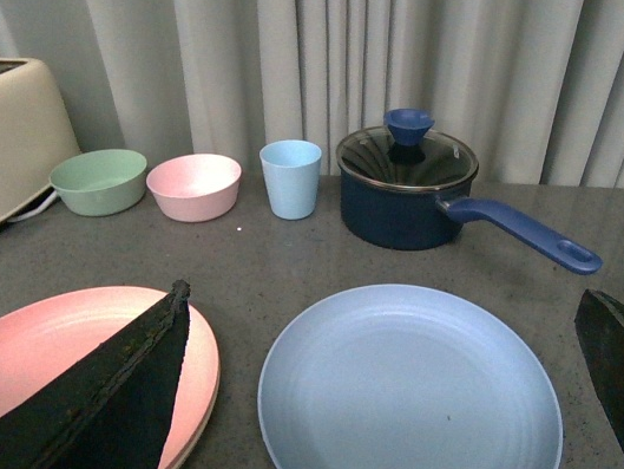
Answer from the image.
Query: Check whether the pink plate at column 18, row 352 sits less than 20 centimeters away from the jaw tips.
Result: no
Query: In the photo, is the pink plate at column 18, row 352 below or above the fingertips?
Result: below
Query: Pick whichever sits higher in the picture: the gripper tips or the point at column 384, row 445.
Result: the gripper tips
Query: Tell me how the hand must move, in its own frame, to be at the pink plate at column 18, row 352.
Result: 28.3 centimeters to the left; 24.3 centimeters down; 20.1 centimeters forward
